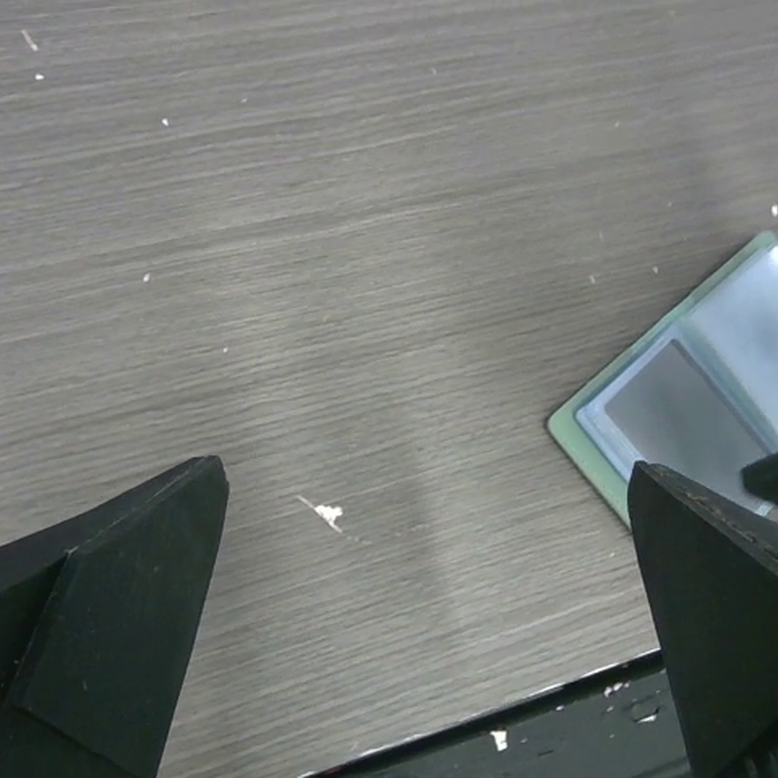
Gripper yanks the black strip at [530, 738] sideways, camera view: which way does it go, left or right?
Left.
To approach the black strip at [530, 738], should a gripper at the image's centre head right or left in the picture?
Right.
